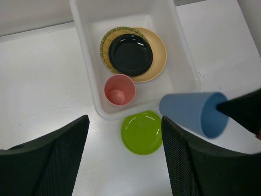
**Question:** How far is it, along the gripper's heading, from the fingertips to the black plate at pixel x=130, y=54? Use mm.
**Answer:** 378 millimeters

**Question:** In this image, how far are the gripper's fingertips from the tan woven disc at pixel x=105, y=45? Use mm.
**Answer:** 431 millimeters

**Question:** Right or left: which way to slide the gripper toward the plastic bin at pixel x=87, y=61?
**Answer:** Left

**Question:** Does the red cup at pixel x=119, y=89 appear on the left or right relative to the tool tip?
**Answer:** Left

